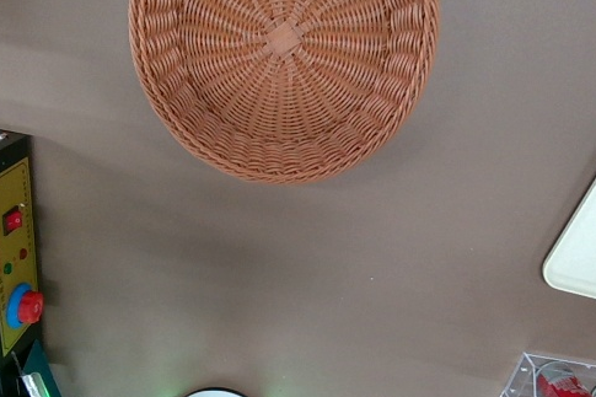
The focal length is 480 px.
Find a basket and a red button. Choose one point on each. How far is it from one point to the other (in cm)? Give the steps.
Basket: pixel (282, 63), depth ≈ 49.9 cm
Red button: pixel (30, 306), depth ≈ 59.0 cm
Gap across the image ≈ 41.1 cm
Depth gap = 59.0 − 49.9 = 9.1 cm
Straight-line distance = √(gap across the image² + depth gap²) = √(41.1² + 9.1²) = 42.1 cm
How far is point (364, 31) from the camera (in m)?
0.483
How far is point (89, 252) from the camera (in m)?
0.635
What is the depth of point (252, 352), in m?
0.711
